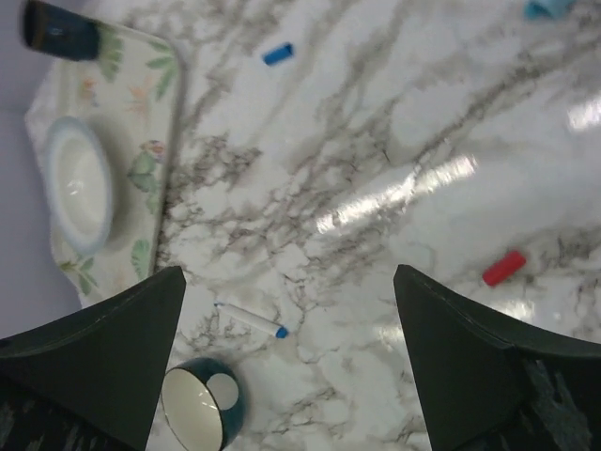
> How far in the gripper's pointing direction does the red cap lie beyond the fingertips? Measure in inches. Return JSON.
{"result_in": 2.7}
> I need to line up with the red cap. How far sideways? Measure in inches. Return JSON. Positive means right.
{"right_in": 6.2}
